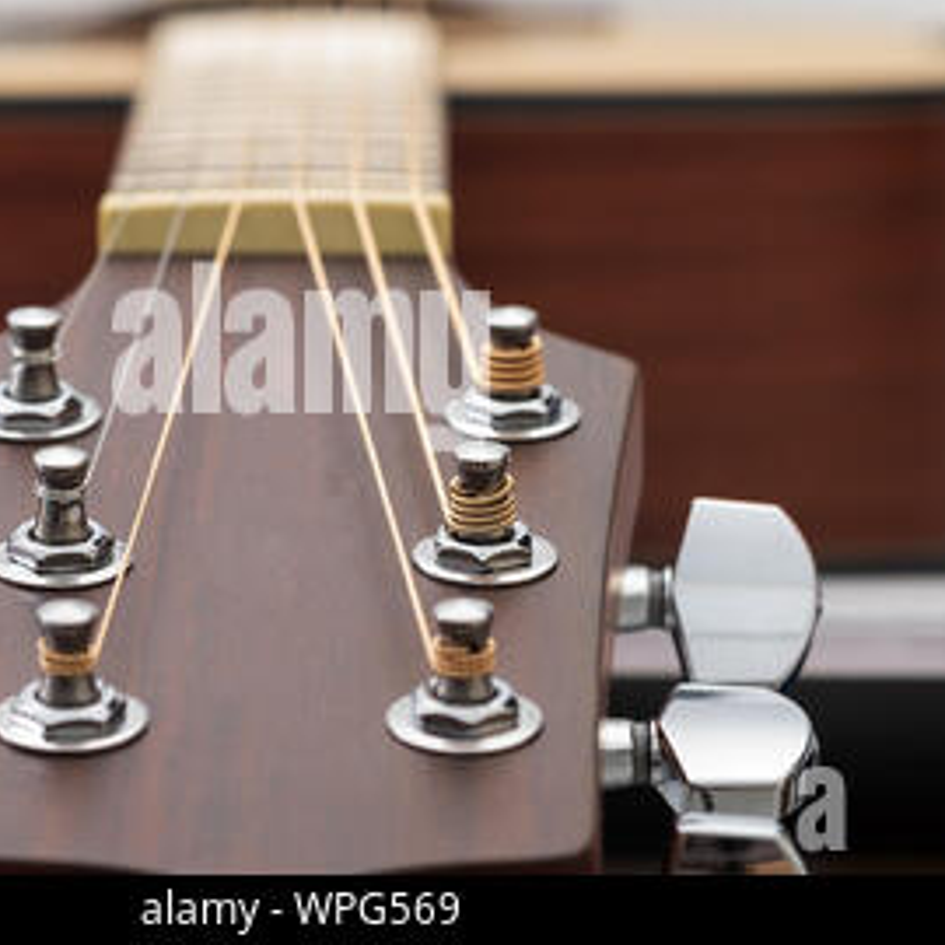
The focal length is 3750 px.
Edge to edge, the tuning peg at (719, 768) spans 20 mm.
